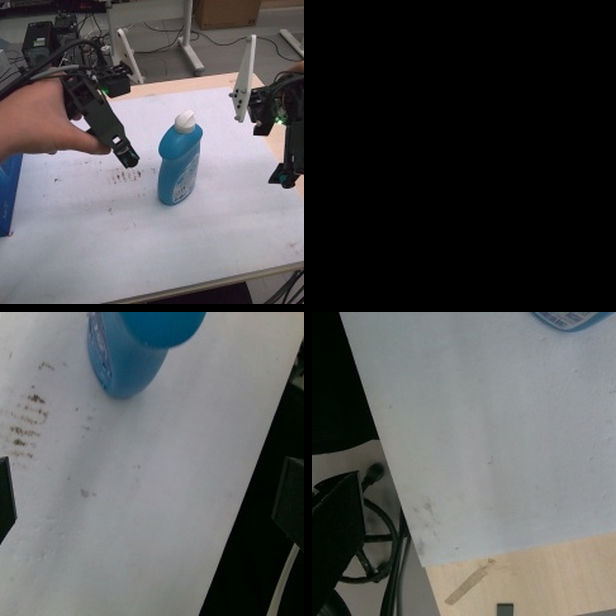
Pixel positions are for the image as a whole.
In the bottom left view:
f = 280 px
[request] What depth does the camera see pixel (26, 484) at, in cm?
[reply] The depth is 25.6 cm.
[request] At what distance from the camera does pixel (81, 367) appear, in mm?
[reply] Approximately 264 mm.
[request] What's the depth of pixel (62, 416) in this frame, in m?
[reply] That's 0.262 m.
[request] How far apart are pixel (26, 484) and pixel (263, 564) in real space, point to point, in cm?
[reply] Straight line: 32.6 cm.
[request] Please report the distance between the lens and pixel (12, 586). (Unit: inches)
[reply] Maybe 10.1 in.
